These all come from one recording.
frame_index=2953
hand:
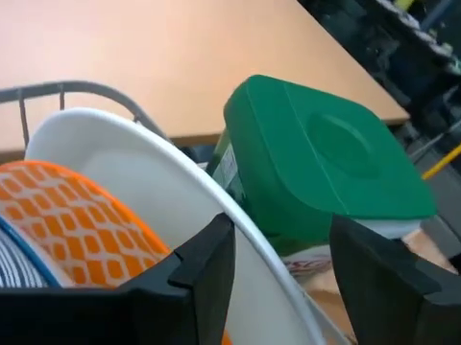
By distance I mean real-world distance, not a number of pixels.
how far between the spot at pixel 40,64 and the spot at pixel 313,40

736 mm

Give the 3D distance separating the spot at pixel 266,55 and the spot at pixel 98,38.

360 mm

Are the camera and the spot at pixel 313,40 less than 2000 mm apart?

Yes

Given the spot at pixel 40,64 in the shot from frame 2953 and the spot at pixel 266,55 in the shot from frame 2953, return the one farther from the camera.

The spot at pixel 266,55 in the shot from frame 2953

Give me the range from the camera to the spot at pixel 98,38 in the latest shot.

485 mm

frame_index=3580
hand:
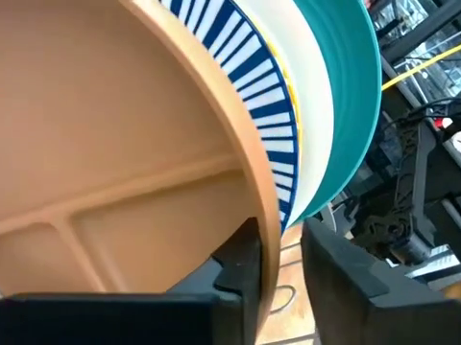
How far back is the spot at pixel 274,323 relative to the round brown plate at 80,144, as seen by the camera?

236 mm

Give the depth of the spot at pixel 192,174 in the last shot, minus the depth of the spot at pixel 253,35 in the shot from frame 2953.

-625 mm

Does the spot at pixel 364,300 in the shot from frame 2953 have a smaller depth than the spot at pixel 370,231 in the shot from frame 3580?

Yes

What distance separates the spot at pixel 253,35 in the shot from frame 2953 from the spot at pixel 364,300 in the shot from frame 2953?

751 mm

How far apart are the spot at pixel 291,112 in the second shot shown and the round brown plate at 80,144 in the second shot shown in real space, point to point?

92 mm

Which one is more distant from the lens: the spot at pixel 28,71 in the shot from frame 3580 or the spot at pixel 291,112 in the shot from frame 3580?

The spot at pixel 291,112 in the shot from frame 3580

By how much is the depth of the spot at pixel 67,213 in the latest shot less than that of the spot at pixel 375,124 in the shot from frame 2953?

142 mm

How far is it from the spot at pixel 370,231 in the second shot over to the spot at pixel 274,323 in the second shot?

248 mm

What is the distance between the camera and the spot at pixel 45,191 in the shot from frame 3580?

126 mm

